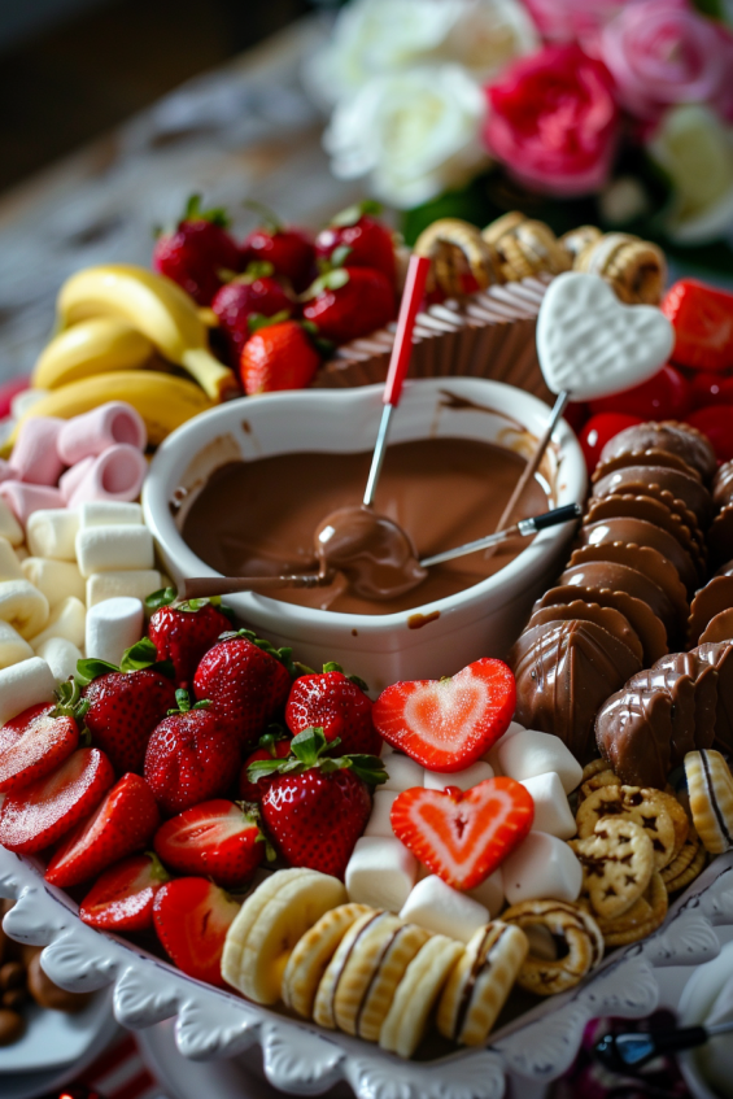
**Question:** 0.053 m of clearance, enough for the yellow banana at pixel x=148, y=317?
**Answer:** yes

**Question:** I'm about to grab the heart-shaped strawberry slice at pixel x=463, y=827. How wide is it, in meters? Tell me briefly.
**Answer:** My estimate is 0.040 m.

**Question:** Range to the yellow banana at pixel x=148, y=317, in meters? Tell me briefly.
**Answer:** It's about 0.637 m away.

**Question:** Can I get the width of the strawberry with green leaves at pixel x=318, y=802, in meters? Tell me briefly.
**Answer:** Somewhere near 0.032 m.

**Question:** How do the heart-shaped cookie on a stick at pixel x=590, y=352 and the strawberry with green leaves at pixel x=318, y=802 compare, which is closer to the camera? Tell me briefly.
**Answer:** the strawberry with green leaves

**Question:** What distance is the heart-shaped strawberry slice at pixel x=463, y=827 from the camera at, in meters? Tell me briefly.
**Answer:** I'd say 0.433 m.

**Question:** Does the heart-shaped cookie on a stick at pixel x=590, y=352 fit in 0.03 m of space side to side?
**Answer:** no

